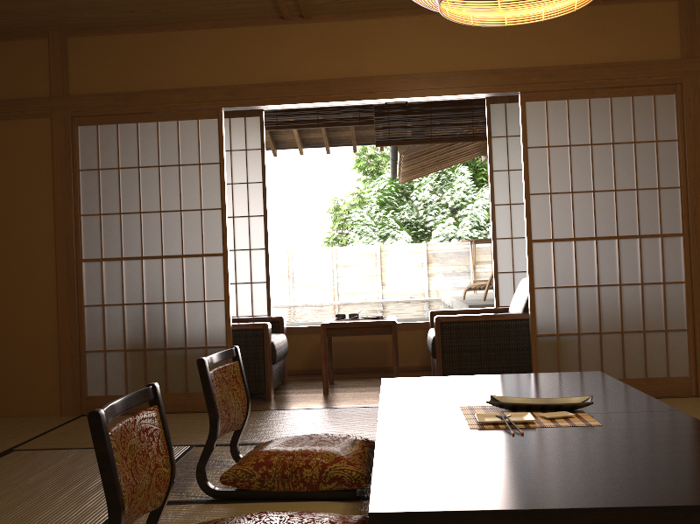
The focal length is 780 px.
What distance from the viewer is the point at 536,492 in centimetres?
171

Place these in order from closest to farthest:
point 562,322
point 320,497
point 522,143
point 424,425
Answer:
1. point 424,425
2. point 320,497
3. point 522,143
4. point 562,322

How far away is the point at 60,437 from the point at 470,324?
104 inches

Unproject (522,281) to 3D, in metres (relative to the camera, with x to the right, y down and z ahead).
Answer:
(1.29, 0.14, 5.80)

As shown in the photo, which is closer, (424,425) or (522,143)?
(424,425)

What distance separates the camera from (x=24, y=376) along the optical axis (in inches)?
198

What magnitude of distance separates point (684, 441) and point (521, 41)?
3.32 m

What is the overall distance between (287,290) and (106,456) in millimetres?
10881

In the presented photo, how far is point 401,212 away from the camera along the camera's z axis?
17.0m

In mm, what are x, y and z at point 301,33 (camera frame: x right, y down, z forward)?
(-308, -1460, 4944)

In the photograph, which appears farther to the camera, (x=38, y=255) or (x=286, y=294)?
(x=286, y=294)

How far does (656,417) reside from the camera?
96.8 inches

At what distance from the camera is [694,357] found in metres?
4.81

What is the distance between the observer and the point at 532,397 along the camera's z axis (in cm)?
292

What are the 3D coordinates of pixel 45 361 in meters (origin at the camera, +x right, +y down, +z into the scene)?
(-1.97, 0.65, 5.02)

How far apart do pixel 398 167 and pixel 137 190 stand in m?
3.73

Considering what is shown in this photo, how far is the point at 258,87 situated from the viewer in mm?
4941

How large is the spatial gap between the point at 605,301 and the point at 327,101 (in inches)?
174

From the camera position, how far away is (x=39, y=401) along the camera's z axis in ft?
16.5

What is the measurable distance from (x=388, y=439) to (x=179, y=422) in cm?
260

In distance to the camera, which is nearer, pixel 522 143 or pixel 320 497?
pixel 320 497

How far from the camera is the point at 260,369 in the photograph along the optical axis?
17.4ft

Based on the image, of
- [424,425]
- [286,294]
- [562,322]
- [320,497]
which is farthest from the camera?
[286,294]
